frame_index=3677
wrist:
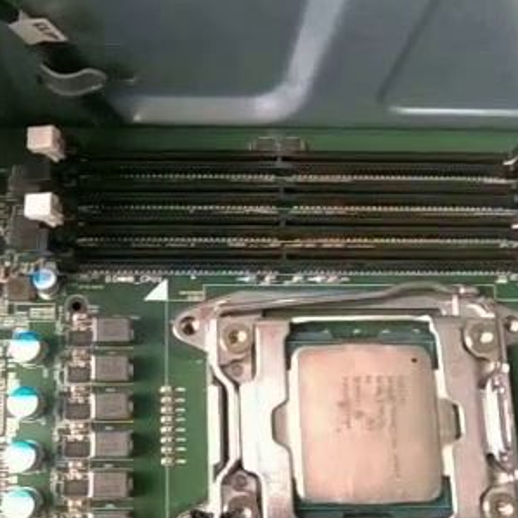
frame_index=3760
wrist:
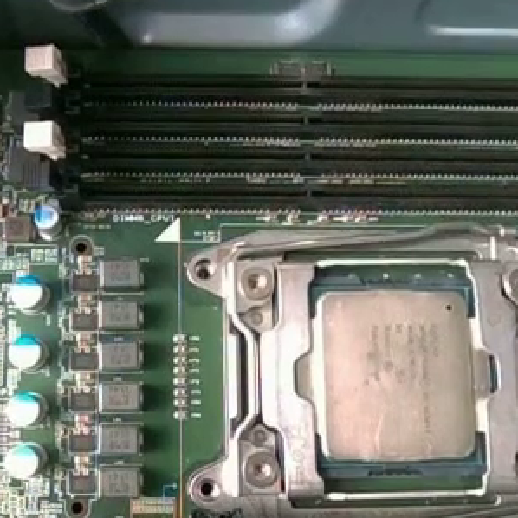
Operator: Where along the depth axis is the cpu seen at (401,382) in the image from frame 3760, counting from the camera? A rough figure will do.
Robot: 17 centimetres
